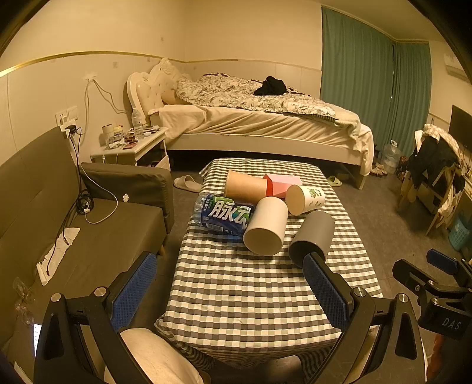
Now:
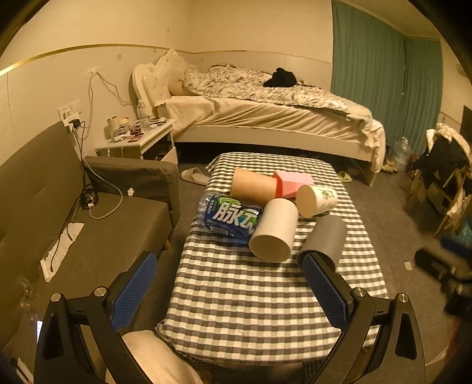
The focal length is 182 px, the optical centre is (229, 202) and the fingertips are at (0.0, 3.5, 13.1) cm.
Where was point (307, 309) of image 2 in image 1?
[301, 298]
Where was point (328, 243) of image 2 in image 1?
[316, 236]
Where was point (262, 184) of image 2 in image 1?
[254, 184]
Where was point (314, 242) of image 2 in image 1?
[303, 235]
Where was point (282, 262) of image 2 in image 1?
[274, 255]
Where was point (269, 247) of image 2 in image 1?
[262, 240]
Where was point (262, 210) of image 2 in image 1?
[255, 207]
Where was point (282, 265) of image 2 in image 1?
[275, 258]
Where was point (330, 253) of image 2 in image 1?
[319, 244]
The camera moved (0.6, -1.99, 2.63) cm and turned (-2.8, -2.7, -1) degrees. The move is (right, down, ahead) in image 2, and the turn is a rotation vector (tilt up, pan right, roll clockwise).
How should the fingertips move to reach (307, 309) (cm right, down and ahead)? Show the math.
In image 1: (301, 298)
Lens distortion: too large to triangulate
Estimated depth ≈ 22.8 cm
Right of the camera ≈ 12.1 cm
Down from the camera ≈ 16.7 cm
Offset = (right, down, depth) - fingertips = (12.1, 16.7, 22.8) - (0.0, 3.5, 13.1) = (12.1, 13.2, 9.7) cm
Would the fingertips close on that exact spot? no
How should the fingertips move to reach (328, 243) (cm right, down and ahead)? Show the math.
In image 1: (316, 236)
Lens distortion: too large to triangulate
Estimated depth ≈ 24.3 cm
Right of the camera ≈ 15.1 cm
Down from the camera ≈ 6.3 cm
Offset = (right, down, depth) - fingertips = (15.1, 6.3, 24.3) - (0.0, 3.5, 13.1) = (15.1, 2.8, 11.2) cm
Would the fingertips close on that exact spot? no
